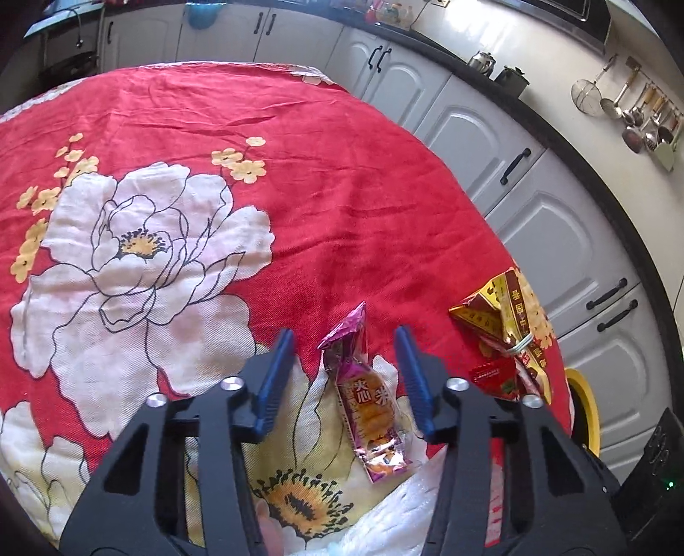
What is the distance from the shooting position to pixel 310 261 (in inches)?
5.83

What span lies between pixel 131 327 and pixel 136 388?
0.092 ft

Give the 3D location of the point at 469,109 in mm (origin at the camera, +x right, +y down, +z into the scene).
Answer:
(378, -482, 602)

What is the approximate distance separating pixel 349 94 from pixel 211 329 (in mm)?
401

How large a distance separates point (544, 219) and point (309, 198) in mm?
617

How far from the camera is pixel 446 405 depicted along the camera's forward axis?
73 millimetres

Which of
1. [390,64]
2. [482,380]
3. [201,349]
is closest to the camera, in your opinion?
[201,349]

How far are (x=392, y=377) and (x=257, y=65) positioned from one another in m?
0.488

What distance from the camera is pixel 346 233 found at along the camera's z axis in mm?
171

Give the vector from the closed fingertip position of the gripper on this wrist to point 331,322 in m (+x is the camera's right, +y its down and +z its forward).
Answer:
(-0.005, -0.009, 0.003)

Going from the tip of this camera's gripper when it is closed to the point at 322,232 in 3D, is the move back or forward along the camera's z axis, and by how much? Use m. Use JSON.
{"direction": "forward", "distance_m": 0.033}

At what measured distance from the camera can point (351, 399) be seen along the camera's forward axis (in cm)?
10.6

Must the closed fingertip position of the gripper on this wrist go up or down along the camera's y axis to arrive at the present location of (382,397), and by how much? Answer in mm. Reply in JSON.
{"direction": "down", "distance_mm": 21}

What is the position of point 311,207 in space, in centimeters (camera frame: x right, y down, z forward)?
(-2.1, -4.4, 17.3)

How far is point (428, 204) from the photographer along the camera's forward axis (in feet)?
0.771

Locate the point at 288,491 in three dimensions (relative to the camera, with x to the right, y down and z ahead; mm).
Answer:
(-22, 92, 81)

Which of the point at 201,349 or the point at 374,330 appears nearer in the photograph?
the point at 201,349

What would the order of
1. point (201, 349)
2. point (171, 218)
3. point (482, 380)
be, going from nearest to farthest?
point (201, 349)
point (171, 218)
point (482, 380)

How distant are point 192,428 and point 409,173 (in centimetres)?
27.1

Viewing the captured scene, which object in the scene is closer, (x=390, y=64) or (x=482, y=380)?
(x=482, y=380)

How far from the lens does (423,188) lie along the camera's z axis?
24.8 cm

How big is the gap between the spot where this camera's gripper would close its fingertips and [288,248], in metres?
0.060

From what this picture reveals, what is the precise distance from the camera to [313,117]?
0.834ft

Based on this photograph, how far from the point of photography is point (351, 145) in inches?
9.57

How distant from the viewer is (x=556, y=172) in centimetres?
43.8

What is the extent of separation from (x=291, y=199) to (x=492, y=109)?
0.710 meters

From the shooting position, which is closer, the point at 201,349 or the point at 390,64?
the point at 201,349
